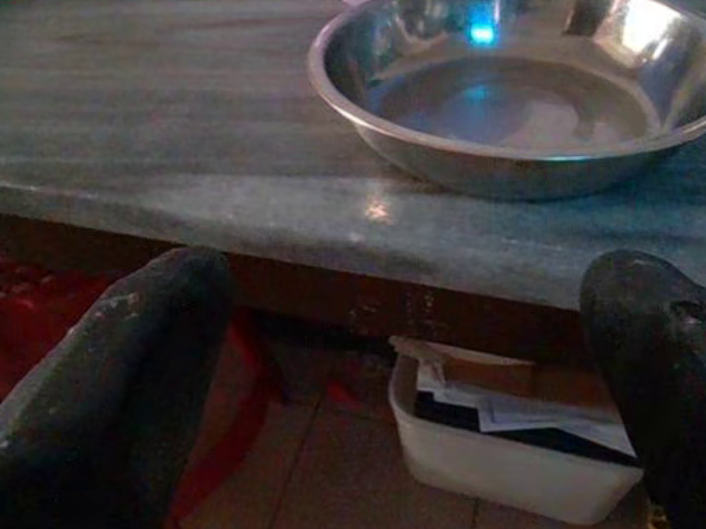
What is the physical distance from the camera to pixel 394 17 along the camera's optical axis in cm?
24.2

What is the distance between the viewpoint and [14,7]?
0.39 meters

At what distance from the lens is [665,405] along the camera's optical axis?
74mm

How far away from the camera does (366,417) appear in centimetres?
94.7

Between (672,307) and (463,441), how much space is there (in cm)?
65.5

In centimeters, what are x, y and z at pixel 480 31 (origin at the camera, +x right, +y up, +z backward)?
(5.8, 10.6, -25.1)

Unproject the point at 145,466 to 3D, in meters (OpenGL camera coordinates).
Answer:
(-0.025, -0.024, -0.070)

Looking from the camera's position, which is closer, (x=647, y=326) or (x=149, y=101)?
(x=647, y=326)

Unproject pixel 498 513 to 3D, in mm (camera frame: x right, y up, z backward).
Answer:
(210, -358, -814)

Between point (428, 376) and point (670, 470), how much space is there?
0.59 m

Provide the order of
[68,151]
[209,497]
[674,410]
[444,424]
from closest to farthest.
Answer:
[674,410] → [68,151] → [444,424] → [209,497]

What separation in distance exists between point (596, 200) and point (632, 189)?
15 millimetres

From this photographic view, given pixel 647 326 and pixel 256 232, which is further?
pixel 256 232

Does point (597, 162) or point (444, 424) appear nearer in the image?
point (597, 162)

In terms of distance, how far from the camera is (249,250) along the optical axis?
0.20 metres

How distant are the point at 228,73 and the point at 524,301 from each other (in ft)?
0.61

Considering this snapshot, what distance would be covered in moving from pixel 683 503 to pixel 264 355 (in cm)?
85.5

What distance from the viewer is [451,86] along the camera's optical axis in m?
0.24

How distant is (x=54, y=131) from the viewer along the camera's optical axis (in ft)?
0.84

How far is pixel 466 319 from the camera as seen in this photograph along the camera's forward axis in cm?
18.6

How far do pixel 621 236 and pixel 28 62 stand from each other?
0.32 m

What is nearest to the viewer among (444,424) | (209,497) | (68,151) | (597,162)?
(597,162)

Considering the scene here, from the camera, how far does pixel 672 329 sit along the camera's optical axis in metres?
0.07
